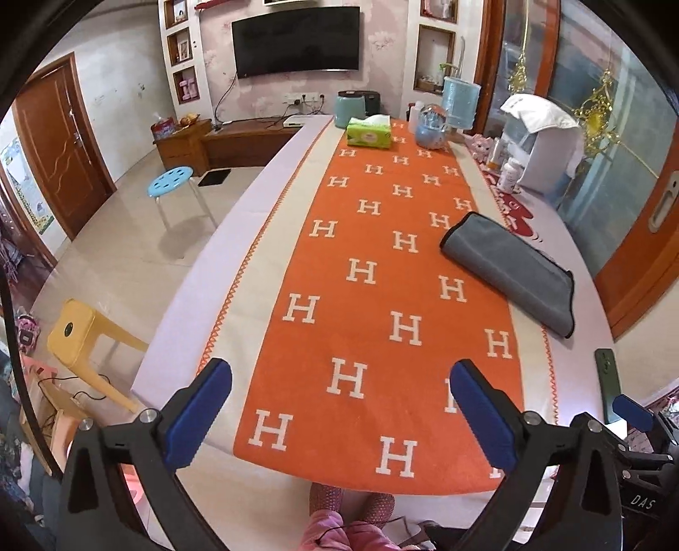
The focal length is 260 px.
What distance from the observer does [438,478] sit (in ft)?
0.744

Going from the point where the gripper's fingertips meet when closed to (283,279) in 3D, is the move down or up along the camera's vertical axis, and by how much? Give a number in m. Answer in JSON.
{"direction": "up", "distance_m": 0.047}

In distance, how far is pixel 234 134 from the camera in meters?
1.894

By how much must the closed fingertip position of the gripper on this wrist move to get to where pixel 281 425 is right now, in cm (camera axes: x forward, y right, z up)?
(14.0, -6.7, -12.7)

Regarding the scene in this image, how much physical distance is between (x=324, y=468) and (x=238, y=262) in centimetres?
34.2

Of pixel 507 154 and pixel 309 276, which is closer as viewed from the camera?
pixel 309 276

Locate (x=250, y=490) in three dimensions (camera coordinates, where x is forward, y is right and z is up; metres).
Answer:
(0.730, -0.337, -0.778)

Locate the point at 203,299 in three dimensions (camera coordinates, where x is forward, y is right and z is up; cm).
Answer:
(37.7, -21.4, -1.9)

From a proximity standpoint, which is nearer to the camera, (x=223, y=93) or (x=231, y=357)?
(x=231, y=357)

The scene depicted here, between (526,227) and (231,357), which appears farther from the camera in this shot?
(526,227)

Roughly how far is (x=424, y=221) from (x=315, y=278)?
25.6 cm

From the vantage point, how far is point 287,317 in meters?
0.359

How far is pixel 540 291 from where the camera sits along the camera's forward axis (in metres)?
0.372

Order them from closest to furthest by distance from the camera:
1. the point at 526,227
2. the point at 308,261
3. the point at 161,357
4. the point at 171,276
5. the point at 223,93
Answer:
the point at 161,357 < the point at 308,261 < the point at 526,227 < the point at 171,276 < the point at 223,93

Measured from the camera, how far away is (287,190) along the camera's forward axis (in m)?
0.558

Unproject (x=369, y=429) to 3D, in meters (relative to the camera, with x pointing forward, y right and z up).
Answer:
(0.270, 0.037, -0.165)

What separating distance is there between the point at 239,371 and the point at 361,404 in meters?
0.160

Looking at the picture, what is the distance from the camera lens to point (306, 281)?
399 millimetres

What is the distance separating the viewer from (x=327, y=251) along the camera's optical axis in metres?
0.438

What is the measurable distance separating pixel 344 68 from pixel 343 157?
172.0 centimetres

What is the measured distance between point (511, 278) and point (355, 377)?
1.027ft

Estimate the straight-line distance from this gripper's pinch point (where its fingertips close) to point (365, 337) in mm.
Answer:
218

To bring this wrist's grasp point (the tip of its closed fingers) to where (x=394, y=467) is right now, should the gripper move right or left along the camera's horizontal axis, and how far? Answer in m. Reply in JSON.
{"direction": "right", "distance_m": 0.063}

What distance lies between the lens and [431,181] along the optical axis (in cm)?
59.8

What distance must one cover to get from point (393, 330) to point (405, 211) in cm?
27.8

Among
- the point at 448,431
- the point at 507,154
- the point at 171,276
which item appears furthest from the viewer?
the point at 171,276

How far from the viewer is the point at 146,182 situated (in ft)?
7.172
